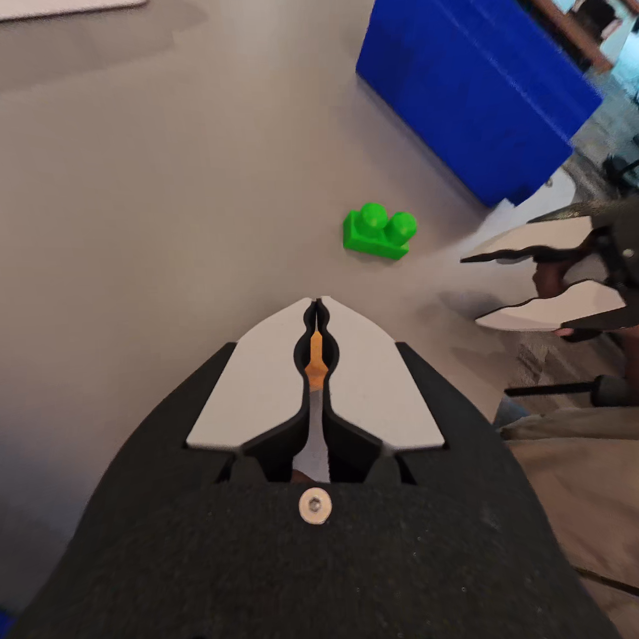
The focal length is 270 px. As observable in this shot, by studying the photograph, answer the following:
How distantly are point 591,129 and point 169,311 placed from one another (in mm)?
4489

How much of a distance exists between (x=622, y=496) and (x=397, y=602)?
1.231ft

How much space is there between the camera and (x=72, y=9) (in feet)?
0.774

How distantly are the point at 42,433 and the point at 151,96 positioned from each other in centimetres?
27.8

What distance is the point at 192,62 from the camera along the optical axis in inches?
10.62

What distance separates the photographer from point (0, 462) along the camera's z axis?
5.43 inches

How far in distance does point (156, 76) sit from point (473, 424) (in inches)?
14.31

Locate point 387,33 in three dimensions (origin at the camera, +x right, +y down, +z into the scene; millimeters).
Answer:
(80, -336, 315)

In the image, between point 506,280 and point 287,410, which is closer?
point 287,410

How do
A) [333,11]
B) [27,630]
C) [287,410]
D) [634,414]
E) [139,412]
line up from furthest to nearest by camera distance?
[333,11] → [634,414] → [139,412] → [287,410] → [27,630]

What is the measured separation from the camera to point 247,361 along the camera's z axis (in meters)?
0.087

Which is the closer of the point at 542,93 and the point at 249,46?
the point at 249,46

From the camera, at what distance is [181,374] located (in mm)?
179

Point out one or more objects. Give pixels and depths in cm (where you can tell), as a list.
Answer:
- blue box [467,86]: 29.8 cm
- orange block [316,359]

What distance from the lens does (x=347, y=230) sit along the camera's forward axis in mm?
257

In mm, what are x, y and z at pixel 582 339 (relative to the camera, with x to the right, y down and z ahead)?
(225, 17, 229)

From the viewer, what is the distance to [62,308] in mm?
168

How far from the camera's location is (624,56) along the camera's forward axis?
397.1 centimetres
